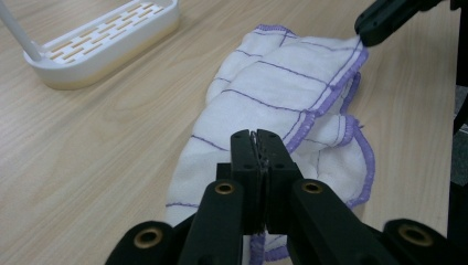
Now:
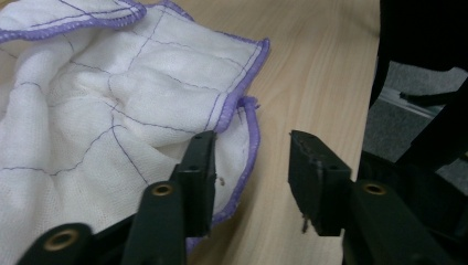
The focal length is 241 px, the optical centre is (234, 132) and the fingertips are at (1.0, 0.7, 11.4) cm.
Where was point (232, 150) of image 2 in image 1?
[351, 158]
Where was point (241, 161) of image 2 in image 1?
[361, 168]
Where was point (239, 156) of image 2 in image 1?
[358, 163]
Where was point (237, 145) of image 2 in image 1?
[355, 154]
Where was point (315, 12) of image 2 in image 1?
[392, 46]
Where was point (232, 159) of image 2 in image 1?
[353, 165]
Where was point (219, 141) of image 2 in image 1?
[338, 151]
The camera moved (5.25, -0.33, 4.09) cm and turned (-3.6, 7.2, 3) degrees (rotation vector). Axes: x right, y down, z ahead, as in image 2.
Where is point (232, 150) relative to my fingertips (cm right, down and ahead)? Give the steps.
Same point in image 1: (351, 158)
Lens distortion: small
Corrected for the turn = (351, 158) rotated by (3.6, -7.2, -3) degrees = (316, 137)
Shift in x = 316 - 232 = 84 px
Pixels from centre = 316 - 234 = 82 px
Depth = (focal length · move right - pixels from centre · move ahead) / shift = (241 · 5.25 - 82 · 4.09) / 84 = (1265.25 - 335.38) / 84 = 929.87 / 84 = 11.1 cm
Right of the camera = (x - centre x) · depth / focal length = (232 - 234) · 11.1 / 241 = -0.1 cm
Down from the camera = (y - centre y) · depth / focal length = (150 - 132) · 11.1 / 241 = 0.8 cm
From the fingertips = (right, down, depth) - fingertips = (-0.1, 0.8, 11.1) - (1.0, 0.7, 11.4) = (-1.1, 0.1, -0.3) cm
Is that point where the fingertips would close? yes
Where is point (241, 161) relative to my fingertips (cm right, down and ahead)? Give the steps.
Same point in image 1: (361, 168)
Lens distortion: small
Corrected for the turn = (361, 168) rotated by (3.6, -7.2, -3) degrees = (325, 146)
Shift in x = 325 - 241 = 84 px
Pixels from centre = 325 - 234 = 91 px
Depth = (focal length · move right - pixels from centre · move ahead) / shift = (241 · 5.25 - 91 · 4.09) / 84 = (1265.25 - 372.19) / 84 = 893.06 / 84 = 10.6 cm
Right of the camera = (x - centre x) · depth / focal length = (241 - 234) · 10.6 / 241 = 0.3 cm
Down from the camera = (y - centre y) · depth / focal length = (161 - 132) · 10.6 / 241 = 1.3 cm
From the fingertips = (right, down, depth) - fingertips = (0.3, 1.3, 10.6) - (1.0, 0.7, 11.4) = (-0.7, 0.6, -0.8) cm
Is that point where the fingertips would close? yes
